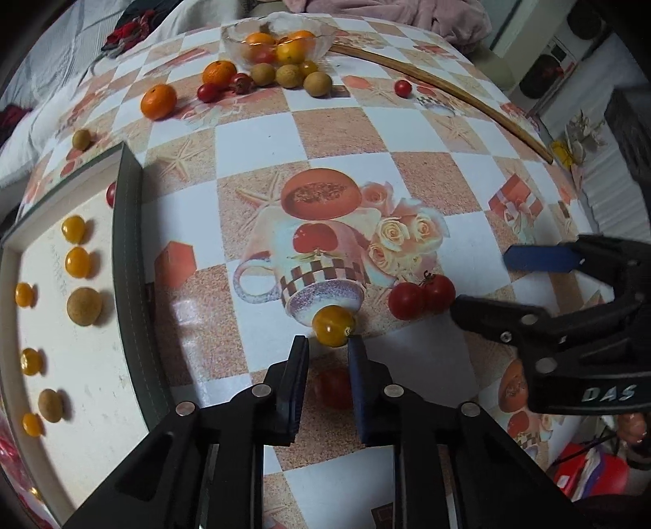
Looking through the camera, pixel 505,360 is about 143 millimetres away.
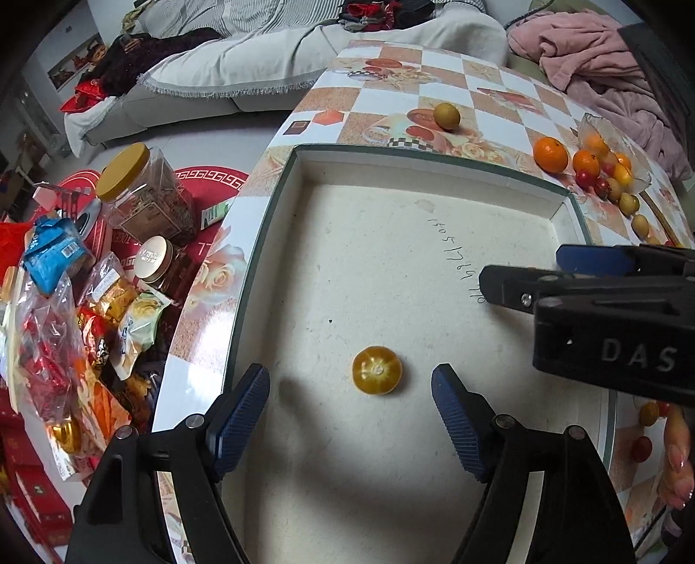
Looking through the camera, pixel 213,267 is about 166 millimetres away.
